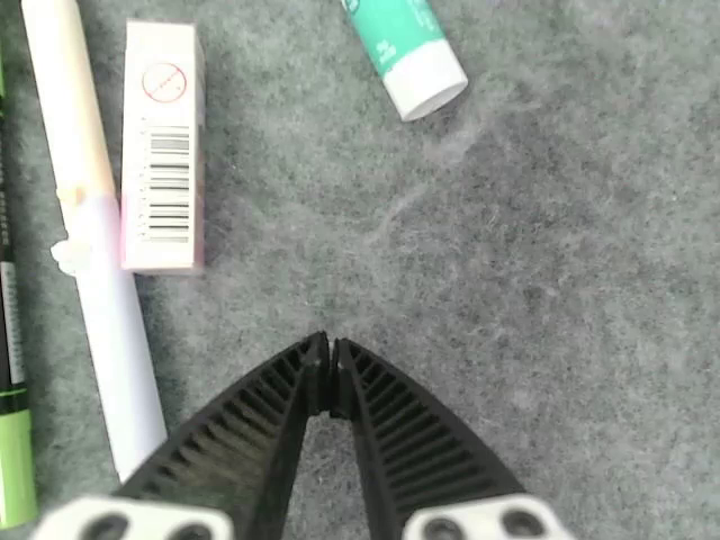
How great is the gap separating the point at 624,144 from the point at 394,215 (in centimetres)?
8.4

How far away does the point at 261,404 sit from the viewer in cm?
10.4

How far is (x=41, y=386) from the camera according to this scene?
0.139 m

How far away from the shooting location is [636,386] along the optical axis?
6.59 inches

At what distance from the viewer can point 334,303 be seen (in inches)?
6.07

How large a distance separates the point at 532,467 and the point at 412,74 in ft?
0.408

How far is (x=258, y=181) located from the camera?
153 mm

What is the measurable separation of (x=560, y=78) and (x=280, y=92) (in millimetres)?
93

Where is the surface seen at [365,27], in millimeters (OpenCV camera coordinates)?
(3, -70, 150)

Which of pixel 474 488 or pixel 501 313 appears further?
pixel 501 313

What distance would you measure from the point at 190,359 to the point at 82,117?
0.071 meters

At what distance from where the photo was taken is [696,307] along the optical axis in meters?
0.173

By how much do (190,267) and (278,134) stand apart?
4.9 centimetres

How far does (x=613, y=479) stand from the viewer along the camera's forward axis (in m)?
0.164

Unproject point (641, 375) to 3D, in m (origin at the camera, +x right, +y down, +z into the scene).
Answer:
(0.094, 0.036, 0.168)

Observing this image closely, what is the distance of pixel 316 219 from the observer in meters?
0.155

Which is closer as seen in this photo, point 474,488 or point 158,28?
point 474,488

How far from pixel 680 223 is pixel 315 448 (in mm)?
141

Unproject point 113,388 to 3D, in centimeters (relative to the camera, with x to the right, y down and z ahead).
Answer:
(-6.2, 3.2, 13.1)

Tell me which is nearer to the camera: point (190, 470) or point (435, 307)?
point (190, 470)

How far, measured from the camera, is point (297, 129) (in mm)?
156
